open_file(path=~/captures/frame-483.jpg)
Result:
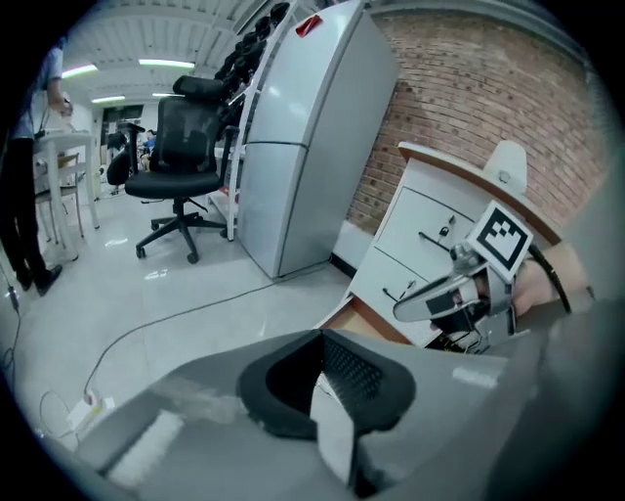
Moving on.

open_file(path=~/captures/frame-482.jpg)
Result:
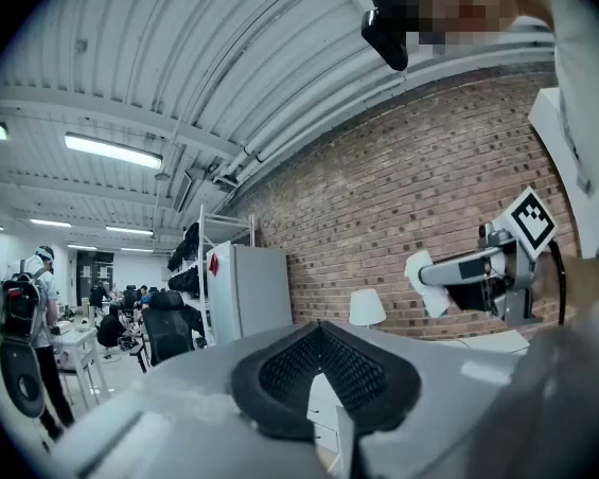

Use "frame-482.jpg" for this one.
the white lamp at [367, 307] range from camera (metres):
0.766
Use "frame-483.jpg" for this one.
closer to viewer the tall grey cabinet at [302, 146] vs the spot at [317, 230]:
tall grey cabinet at [302, 146]
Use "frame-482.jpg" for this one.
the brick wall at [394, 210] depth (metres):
0.898
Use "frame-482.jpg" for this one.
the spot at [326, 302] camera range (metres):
1.181
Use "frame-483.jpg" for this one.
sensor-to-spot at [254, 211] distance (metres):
0.761
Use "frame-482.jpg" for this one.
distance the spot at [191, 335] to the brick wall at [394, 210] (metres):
2.085
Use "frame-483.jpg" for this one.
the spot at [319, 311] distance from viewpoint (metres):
0.718
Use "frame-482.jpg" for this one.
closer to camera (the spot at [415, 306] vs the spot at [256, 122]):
spot at [415, 306]
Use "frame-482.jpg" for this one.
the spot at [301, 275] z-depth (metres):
1.370
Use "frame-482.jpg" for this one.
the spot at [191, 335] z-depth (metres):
1.312
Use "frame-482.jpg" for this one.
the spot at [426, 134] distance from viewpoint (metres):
0.755
